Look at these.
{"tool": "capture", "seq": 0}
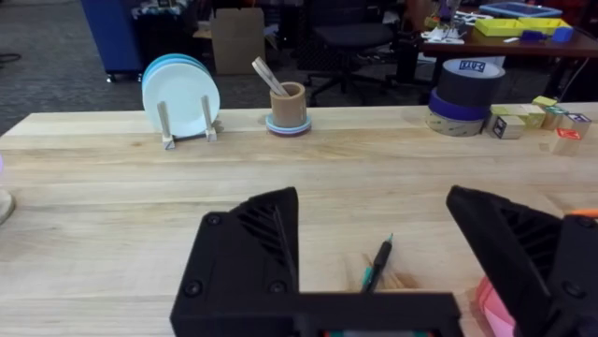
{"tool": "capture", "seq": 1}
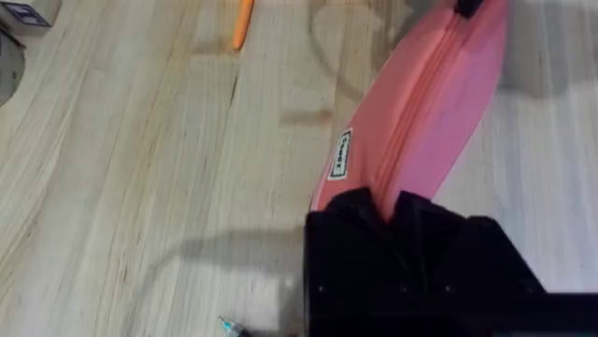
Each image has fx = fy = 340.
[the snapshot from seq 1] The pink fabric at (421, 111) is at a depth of 0.5 feet.
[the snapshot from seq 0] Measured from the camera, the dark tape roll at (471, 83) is 1.7 feet away.
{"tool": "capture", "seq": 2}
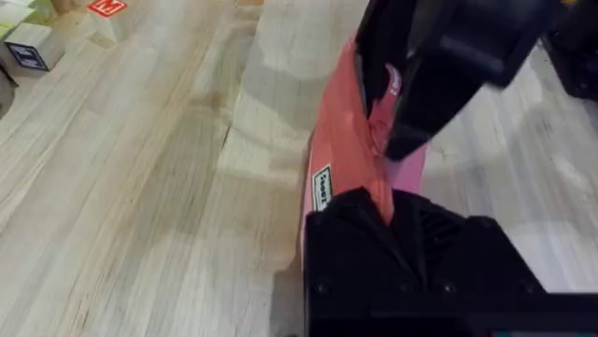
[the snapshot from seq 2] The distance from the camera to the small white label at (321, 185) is 0.8 feet.
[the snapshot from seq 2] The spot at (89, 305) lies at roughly 0.7 feet from the camera.
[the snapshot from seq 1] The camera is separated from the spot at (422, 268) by 0.4 feet.
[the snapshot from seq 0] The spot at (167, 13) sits 9.7 feet from the camera.
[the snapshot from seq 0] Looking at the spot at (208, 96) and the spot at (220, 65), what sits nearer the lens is the spot at (208, 96).
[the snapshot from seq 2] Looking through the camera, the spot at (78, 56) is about 1.1 feet away.
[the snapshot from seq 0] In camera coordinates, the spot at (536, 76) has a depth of 10.1 feet.
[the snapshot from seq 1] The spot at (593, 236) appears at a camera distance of 0.9 feet.
